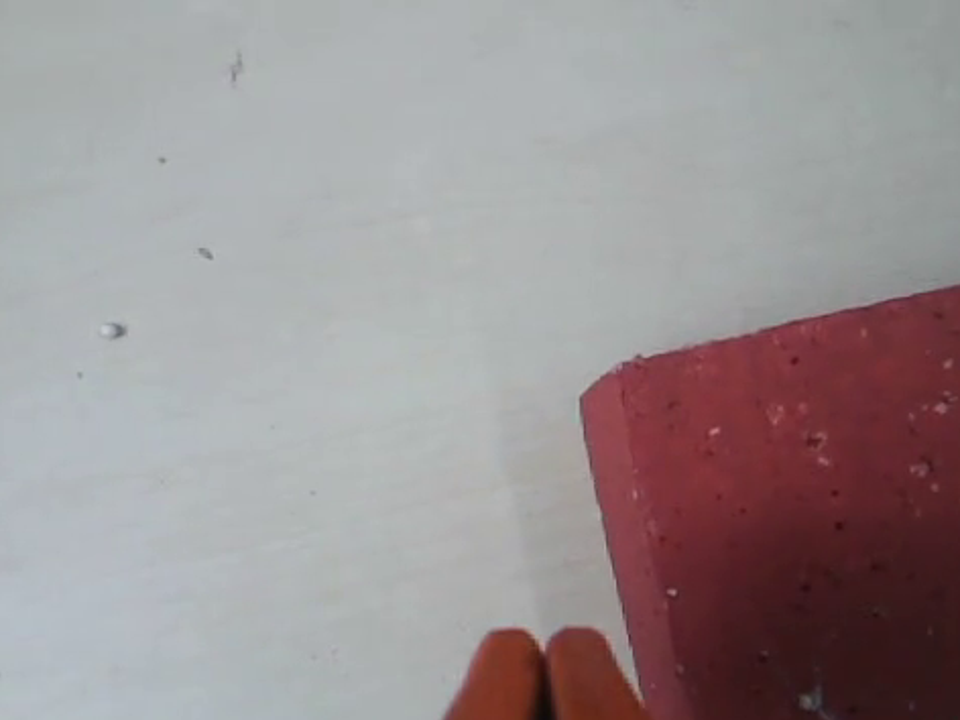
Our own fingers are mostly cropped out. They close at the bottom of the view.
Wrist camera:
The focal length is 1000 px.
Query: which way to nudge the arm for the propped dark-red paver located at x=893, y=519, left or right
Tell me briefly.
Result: Right!
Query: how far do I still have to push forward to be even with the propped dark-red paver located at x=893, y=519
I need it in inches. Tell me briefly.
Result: Still 2.4 inches.
